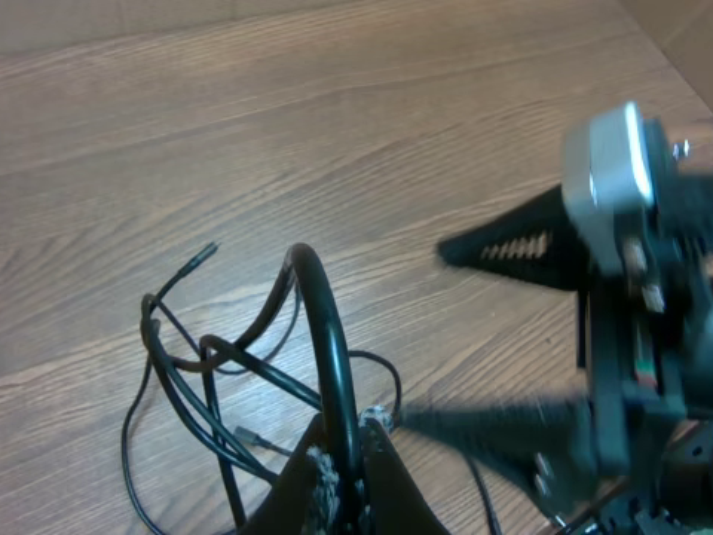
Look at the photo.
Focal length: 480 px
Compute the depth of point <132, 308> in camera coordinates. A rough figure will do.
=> roughly 48 cm
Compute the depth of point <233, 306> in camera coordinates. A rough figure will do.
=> roughly 51 cm
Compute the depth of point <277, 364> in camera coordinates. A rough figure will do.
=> roughly 49 cm
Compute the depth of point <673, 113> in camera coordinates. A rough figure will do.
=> roughly 83 cm
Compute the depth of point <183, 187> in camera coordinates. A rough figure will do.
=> roughly 55 cm
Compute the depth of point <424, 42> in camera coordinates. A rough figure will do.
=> roughly 75 cm
